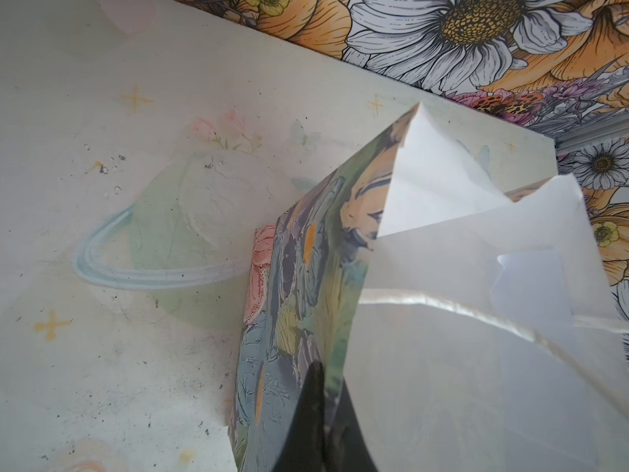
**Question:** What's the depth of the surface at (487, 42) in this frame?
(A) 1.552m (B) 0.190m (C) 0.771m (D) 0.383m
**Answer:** D

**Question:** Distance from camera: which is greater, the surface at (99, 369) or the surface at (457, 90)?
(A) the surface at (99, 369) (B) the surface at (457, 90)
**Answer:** B

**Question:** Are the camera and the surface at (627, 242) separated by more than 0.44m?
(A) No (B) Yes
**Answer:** B

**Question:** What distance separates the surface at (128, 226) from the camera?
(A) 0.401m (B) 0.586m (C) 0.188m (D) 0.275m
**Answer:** D

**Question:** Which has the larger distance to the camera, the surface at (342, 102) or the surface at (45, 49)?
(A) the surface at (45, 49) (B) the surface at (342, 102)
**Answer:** B

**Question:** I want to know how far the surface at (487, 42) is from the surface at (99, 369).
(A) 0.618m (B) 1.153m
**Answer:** A

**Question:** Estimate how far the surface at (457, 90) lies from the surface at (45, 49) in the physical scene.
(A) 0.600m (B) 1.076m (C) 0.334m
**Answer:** A

